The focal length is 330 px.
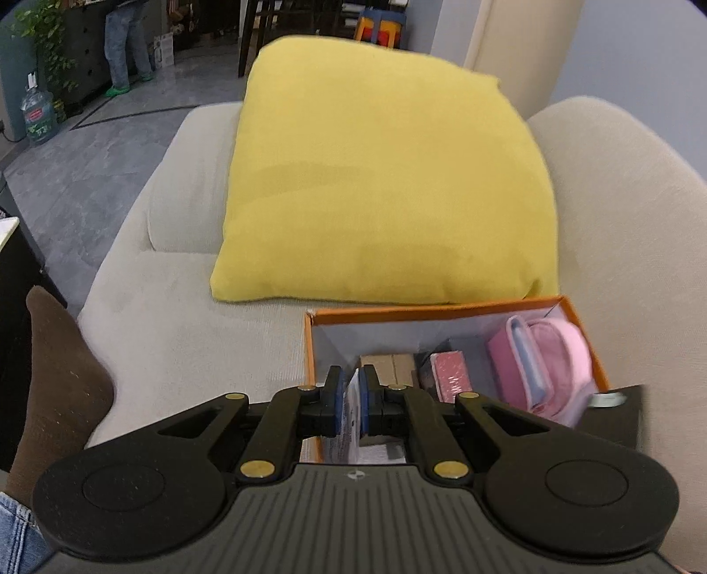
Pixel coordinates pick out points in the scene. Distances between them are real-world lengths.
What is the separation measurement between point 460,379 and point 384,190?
0.199 metres

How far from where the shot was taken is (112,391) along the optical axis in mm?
260

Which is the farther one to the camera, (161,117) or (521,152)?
(161,117)

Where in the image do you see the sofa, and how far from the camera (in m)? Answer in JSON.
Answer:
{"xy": [186, 336], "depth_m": 0.309}

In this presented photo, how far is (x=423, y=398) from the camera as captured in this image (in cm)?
9.6

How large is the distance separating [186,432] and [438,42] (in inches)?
78.91

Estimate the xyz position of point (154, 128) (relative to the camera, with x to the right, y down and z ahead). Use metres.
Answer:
(-1.155, -0.947, 1.439)

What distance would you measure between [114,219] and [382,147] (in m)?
1.131

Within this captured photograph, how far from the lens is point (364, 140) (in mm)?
325

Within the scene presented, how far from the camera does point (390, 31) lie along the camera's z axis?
164.0 cm

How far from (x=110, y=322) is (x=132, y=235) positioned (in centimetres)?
17.2

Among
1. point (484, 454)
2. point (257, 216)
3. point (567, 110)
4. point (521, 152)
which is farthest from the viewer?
point (567, 110)

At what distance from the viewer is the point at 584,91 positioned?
573 millimetres

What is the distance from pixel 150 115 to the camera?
156.8 cm

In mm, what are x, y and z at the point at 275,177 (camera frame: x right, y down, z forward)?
(-84, -119, 313)

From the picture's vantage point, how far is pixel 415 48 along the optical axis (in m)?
1.639

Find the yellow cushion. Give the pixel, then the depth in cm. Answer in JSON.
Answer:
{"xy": [385, 186], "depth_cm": 32.1}

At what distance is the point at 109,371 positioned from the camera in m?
0.272

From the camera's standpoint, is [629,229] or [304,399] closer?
[304,399]
